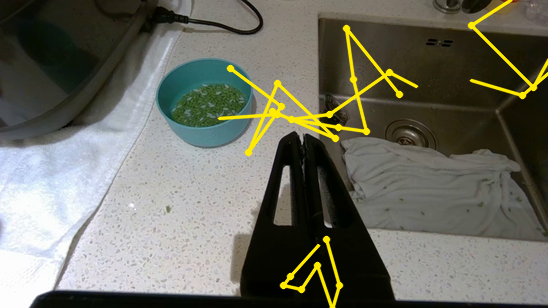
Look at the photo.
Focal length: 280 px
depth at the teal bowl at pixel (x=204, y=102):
0.365 metres
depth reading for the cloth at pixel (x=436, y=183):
0.565 metres
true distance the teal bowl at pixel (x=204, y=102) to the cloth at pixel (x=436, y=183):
0.489 metres
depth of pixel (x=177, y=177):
0.330 metres
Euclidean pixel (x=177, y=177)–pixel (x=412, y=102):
0.573 metres
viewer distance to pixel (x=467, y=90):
0.618 metres
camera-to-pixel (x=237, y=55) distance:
0.431 metres
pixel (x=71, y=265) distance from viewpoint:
0.279 metres
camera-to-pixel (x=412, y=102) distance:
0.655 metres
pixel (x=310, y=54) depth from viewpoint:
0.438 metres
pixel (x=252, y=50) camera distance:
0.437 metres
